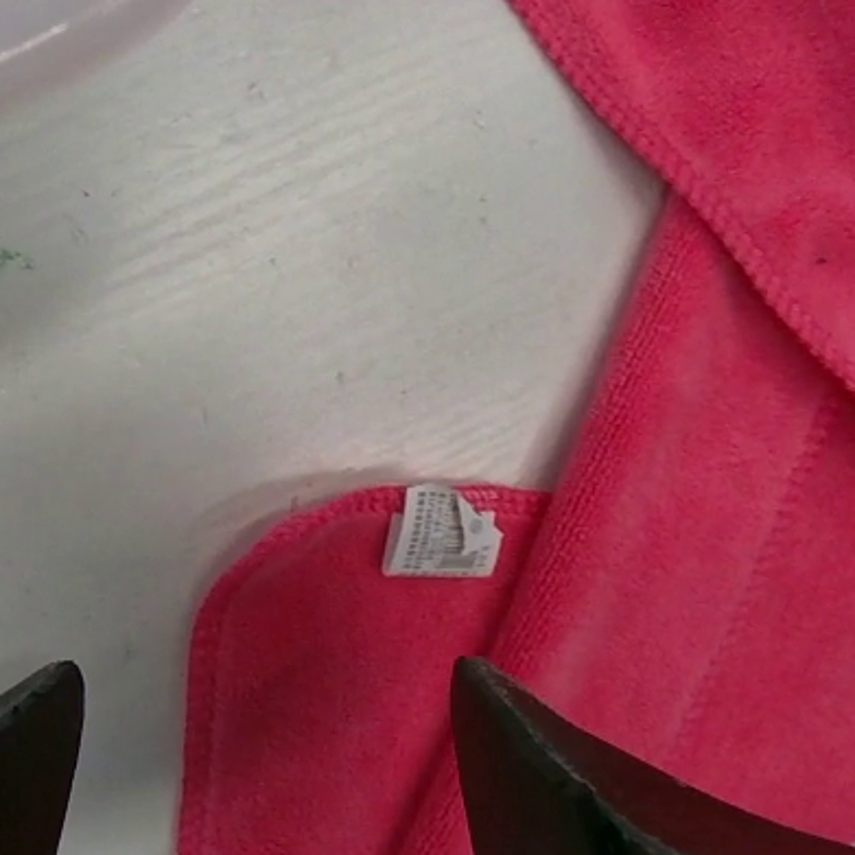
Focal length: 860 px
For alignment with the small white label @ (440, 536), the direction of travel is right.
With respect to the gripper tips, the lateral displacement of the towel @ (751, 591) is 4.3 inches to the right.
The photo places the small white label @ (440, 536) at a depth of 6.9 inches.
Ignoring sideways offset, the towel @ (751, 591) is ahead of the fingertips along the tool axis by 1.6 inches.
